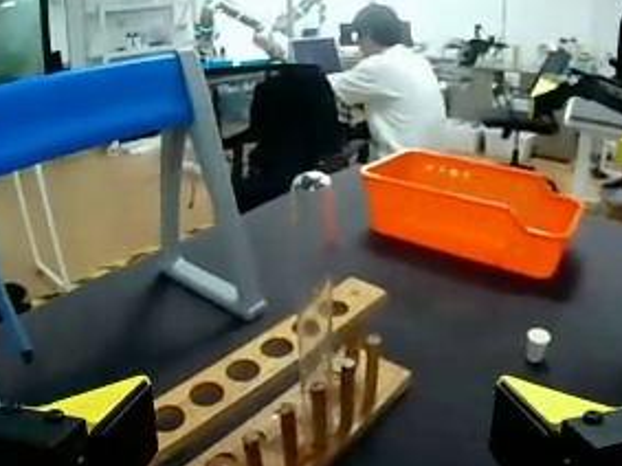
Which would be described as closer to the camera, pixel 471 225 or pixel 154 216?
pixel 471 225

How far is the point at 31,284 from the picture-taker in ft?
6.667

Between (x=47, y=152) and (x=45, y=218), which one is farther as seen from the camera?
(x=45, y=218)

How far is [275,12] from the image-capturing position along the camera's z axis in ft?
18.746

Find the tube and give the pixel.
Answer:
(317, 269)

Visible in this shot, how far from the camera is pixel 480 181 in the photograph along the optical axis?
25.93 inches

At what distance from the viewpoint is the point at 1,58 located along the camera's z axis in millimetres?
4444

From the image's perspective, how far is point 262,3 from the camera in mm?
5497

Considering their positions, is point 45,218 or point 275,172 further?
point 45,218

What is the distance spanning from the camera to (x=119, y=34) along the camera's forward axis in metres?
4.182

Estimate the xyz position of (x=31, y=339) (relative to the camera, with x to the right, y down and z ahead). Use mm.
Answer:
(-305, 119, 436)

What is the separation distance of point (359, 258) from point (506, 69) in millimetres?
3841

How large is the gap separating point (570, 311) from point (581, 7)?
4965 mm

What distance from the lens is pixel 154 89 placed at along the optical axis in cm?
39.0

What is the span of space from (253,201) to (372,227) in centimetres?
93.1

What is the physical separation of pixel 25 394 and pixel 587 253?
0.698 metres

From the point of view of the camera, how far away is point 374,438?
0.330 meters

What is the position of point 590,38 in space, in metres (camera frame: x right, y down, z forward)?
(2.951, -2.037, 3.990)
